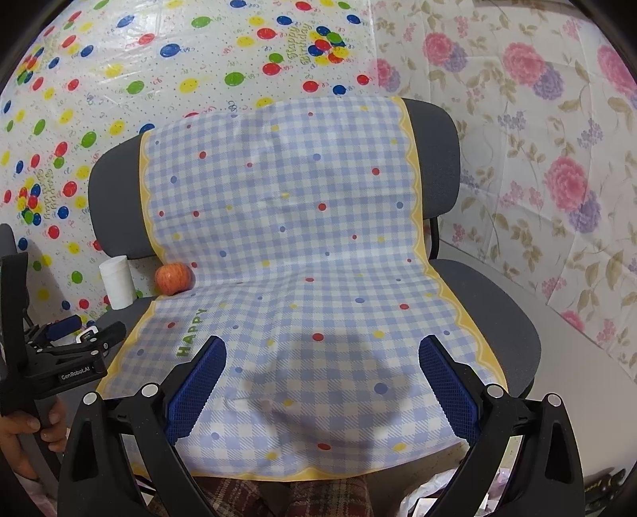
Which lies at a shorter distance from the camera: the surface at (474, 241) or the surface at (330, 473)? the surface at (330, 473)
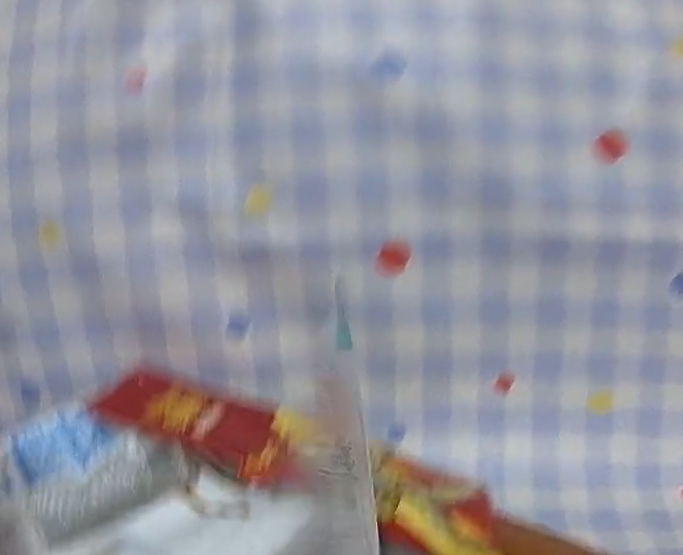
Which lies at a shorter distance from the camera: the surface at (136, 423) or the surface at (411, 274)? the surface at (136, 423)
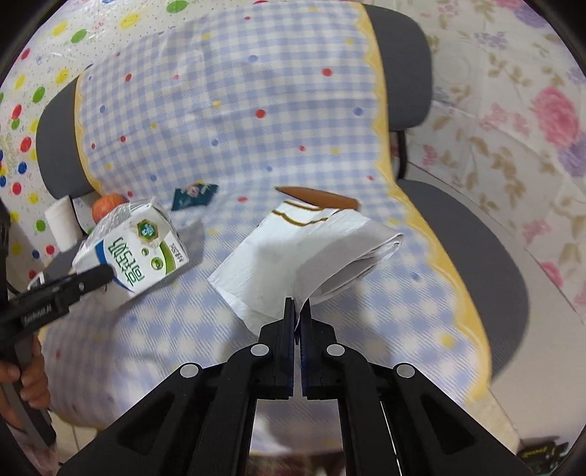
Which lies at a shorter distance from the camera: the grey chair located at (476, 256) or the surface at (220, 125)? the grey chair located at (476, 256)
